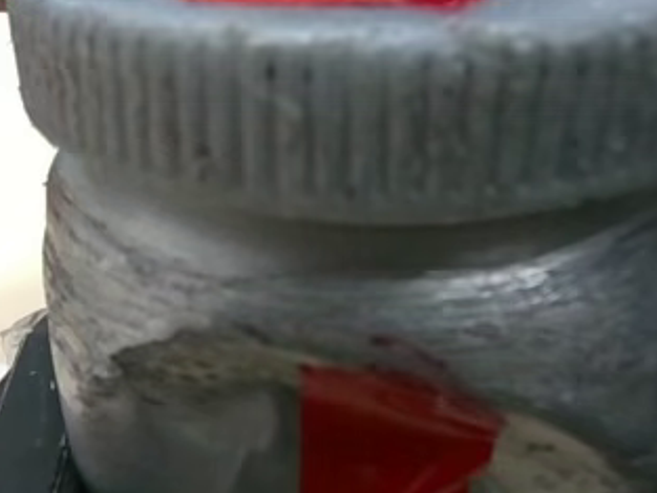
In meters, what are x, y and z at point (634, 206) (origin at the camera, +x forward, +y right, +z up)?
(0.056, 0.020, 0.003)

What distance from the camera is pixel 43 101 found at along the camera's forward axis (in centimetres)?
5.4

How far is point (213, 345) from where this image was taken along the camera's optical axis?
0.054 metres

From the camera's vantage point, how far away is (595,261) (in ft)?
0.183

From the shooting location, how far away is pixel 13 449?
0.209 ft

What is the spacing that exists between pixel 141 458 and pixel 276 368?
13mm

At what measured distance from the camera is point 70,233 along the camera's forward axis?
5.7cm

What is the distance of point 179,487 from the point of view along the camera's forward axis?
5.8cm

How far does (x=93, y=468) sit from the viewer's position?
0.061 m

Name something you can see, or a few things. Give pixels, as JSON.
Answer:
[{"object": "jar", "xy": [380, 477]}]

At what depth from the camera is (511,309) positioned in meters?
0.054

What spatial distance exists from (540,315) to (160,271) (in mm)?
25

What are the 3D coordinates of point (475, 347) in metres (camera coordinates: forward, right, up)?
(0.054, 0.009, -0.006)
